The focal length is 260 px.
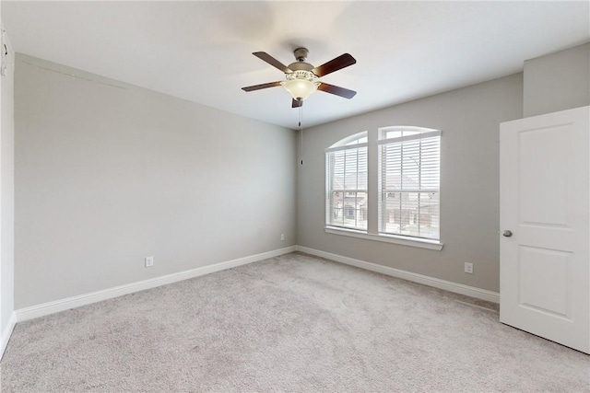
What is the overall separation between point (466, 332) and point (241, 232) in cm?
328

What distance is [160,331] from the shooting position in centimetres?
228

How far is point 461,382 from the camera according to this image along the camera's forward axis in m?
1.68

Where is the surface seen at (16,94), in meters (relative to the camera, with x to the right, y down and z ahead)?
(-2.67, -0.98, 2.44)

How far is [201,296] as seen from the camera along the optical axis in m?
3.04

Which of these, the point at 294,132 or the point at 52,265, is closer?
the point at 52,265

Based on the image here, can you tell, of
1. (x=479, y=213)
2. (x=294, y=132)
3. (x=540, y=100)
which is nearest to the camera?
(x=540, y=100)

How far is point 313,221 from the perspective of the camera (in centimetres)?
500

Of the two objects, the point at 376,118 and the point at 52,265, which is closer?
the point at 52,265

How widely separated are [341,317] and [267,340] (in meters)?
0.81

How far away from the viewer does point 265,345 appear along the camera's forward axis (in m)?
2.09

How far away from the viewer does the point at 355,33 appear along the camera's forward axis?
6.88 feet

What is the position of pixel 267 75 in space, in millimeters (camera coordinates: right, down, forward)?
(-303, -1347, 2844)

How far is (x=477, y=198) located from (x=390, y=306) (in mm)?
1669

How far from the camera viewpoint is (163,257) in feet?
11.3

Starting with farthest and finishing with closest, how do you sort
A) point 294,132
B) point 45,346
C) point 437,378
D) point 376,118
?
point 294,132 > point 376,118 > point 45,346 > point 437,378

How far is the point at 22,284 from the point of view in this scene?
2.47 metres

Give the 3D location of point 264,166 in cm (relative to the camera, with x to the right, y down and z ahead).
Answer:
(-57, -56, 471)

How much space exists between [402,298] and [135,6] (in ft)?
12.1

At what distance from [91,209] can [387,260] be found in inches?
154

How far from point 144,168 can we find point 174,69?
130cm

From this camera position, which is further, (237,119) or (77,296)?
(237,119)

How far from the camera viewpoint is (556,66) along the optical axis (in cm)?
236
